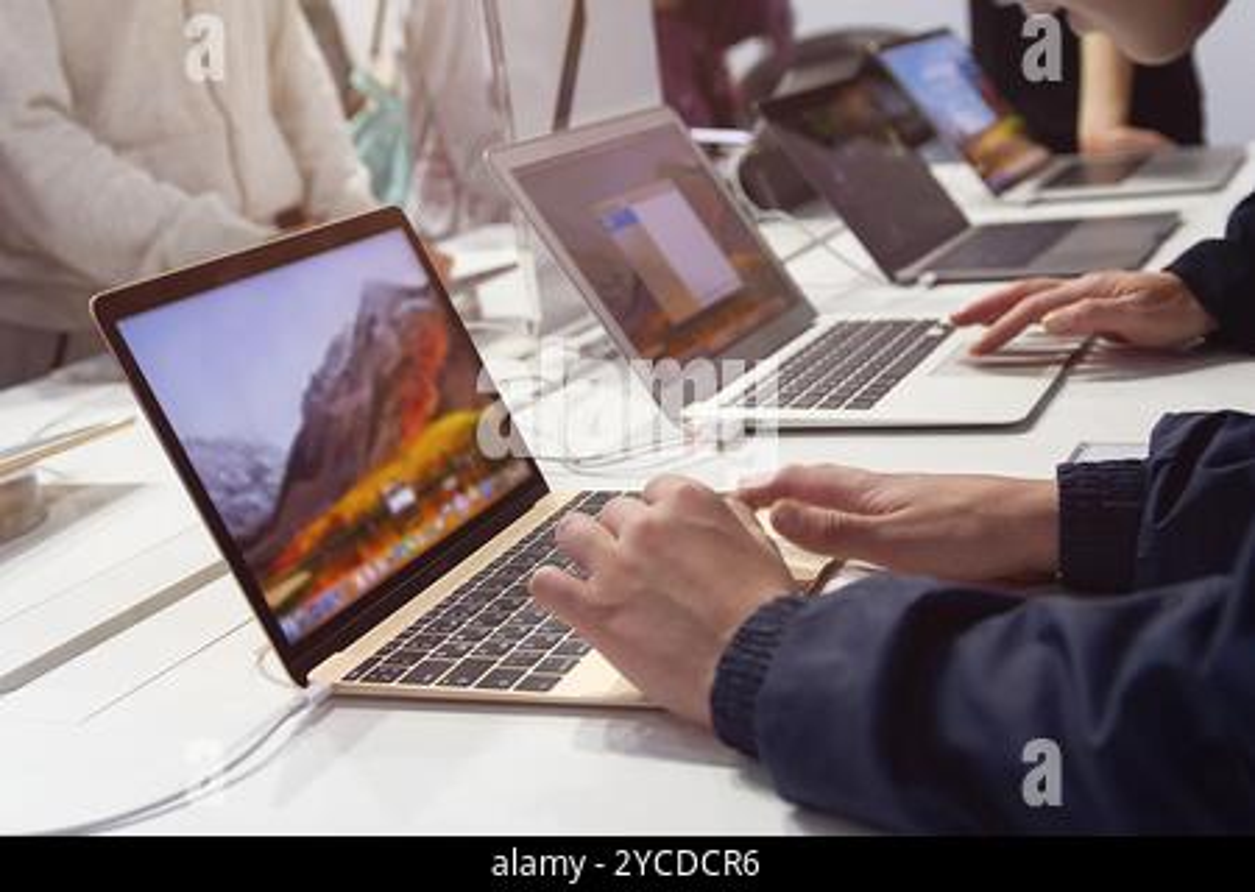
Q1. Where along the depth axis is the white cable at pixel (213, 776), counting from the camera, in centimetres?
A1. Measured from the camera, the white cable at pixel (213, 776) is 108.1 centimetres away.

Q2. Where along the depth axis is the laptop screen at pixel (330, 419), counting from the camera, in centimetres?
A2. Measured from the camera, the laptop screen at pixel (330, 419) is 124.0 centimetres away.

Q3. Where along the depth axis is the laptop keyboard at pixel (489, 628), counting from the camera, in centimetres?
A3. Measured from the camera, the laptop keyboard at pixel (489, 628) is 118.6 centimetres away.

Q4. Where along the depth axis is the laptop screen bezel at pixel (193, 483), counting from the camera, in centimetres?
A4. Measured from the camera, the laptop screen bezel at pixel (193, 483) is 113.1 centimetres away.

